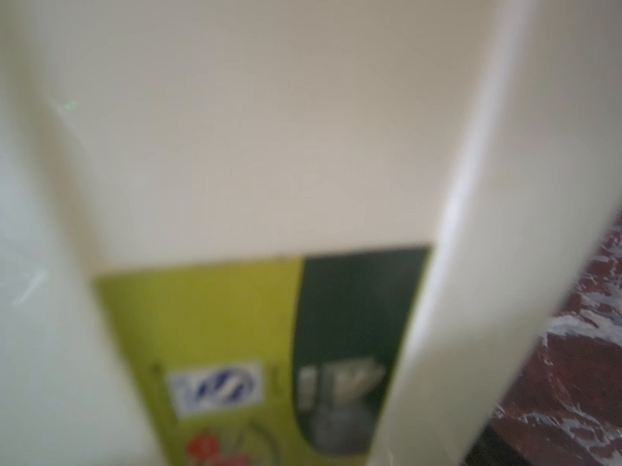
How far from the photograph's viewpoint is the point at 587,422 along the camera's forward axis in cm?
17.8

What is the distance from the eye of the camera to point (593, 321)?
18.6 centimetres

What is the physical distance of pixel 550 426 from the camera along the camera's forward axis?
190 millimetres

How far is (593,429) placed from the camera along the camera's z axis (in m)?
0.176

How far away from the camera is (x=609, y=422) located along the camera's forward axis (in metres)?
0.172

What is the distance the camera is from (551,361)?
0.648 ft

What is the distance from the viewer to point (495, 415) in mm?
215

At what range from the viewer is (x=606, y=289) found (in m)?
0.185
